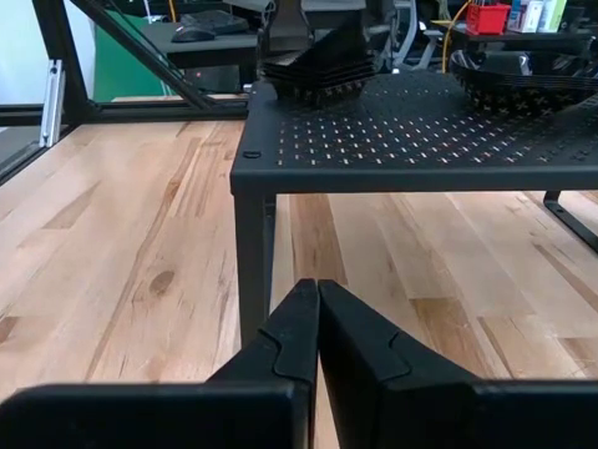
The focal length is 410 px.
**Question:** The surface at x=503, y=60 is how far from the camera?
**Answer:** 269 mm.

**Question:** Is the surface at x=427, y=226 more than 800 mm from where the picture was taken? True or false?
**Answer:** False.

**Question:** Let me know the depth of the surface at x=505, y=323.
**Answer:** 293 mm.

